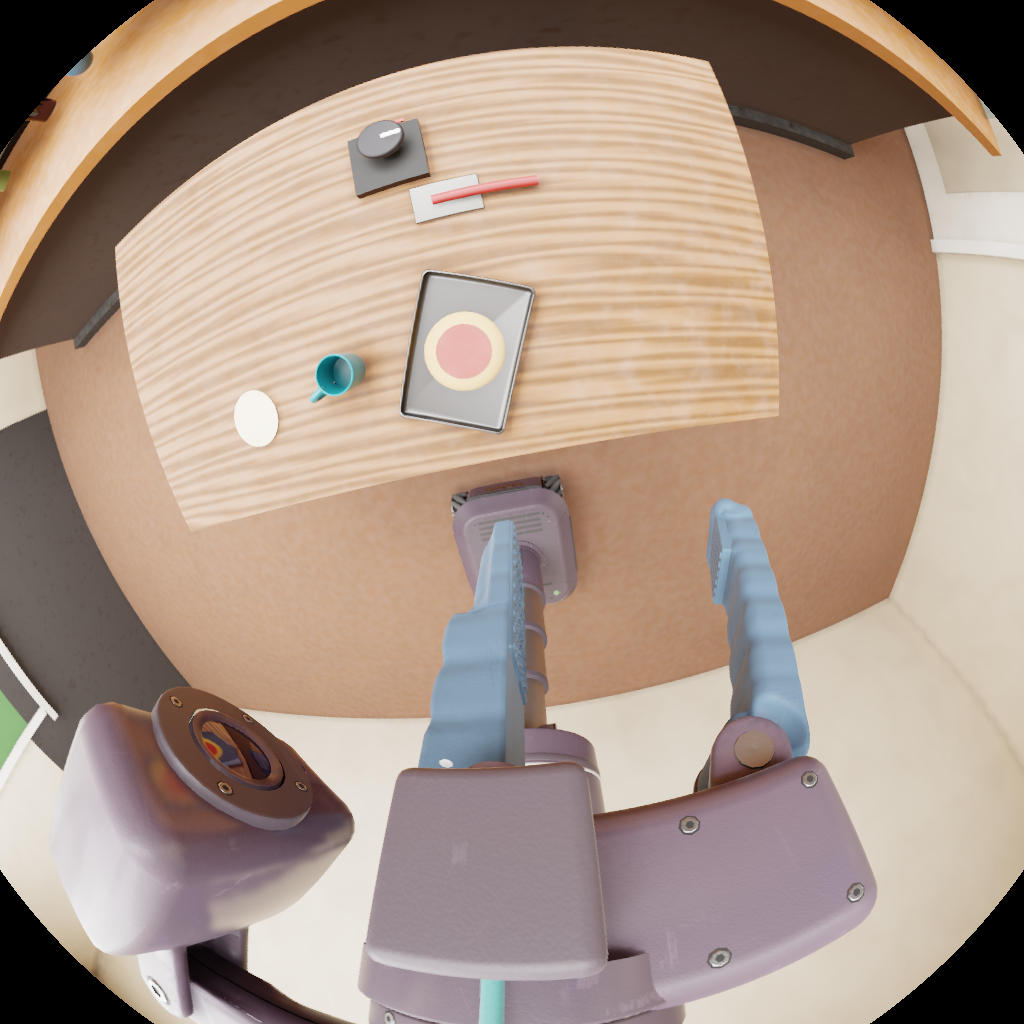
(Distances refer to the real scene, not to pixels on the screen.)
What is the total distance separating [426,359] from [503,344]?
0.11 metres

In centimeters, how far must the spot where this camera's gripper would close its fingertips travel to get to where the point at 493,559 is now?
4.2

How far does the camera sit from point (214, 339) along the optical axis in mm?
462

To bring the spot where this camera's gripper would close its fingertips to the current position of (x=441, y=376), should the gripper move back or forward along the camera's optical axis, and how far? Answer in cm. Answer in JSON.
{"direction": "forward", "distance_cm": 30.6}

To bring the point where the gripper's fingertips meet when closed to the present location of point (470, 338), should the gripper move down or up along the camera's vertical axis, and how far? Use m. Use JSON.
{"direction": "up", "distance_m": 0.260}

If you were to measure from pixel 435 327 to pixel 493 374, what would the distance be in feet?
0.35

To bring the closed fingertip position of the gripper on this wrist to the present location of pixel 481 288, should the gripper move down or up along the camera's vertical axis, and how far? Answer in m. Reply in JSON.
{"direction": "up", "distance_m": 0.330}

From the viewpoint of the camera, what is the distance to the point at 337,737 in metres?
2.06

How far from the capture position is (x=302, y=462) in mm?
571

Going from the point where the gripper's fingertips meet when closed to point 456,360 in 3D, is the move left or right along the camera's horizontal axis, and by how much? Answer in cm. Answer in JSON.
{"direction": "left", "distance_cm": 8.2}

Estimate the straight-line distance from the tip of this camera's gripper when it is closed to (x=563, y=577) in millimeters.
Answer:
1250

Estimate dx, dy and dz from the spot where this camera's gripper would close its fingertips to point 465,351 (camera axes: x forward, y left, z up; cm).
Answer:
(28.8, 6.9, 24.3)

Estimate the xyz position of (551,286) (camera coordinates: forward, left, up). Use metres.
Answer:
(0.462, -0.055, 0.317)

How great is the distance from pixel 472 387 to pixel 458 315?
0.351ft

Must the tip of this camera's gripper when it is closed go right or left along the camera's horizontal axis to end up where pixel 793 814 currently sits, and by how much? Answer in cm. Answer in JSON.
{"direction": "right", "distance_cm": 5.0}

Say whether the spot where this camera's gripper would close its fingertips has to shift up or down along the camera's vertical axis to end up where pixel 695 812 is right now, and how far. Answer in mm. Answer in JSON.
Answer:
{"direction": "down", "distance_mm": 38}

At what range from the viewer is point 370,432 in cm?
55.3

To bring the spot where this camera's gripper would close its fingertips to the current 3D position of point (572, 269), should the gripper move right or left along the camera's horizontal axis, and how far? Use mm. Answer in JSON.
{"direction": "right", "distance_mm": 81}

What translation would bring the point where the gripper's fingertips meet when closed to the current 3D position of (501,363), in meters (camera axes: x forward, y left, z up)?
(0.302, 0.019, 0.230)

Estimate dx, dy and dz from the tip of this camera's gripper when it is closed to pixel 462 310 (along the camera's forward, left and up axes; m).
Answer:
(0.270, 0.073, 0.302)
